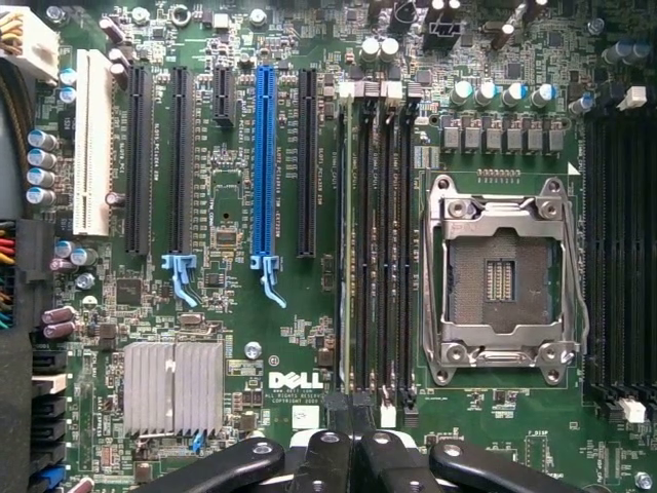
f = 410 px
The camera sees the CPU socket at pixel (503, 270) at a depth of 20.0cm.
The spot at (554, 217) lies at roughly 19.8cm from the camera.
The depth of the ram at pixel (347, 248) is 17.7cm.
From the spot at (399, 82) to the spot at (478, 175) it is 6.1cm.
The distance from the camera to the spot at (478, 175) comes out to 20.3cm.
The real-world distance between the ram at pixel (347, 248) and the CPU socket at pixel (503, 270) is approximately 8.3cm.
In camera coordinates, the spot at (341, 321) has a depth of 19.2cm.
Looking through the camera, the spot at (399, 82) is about 18.5cm away.
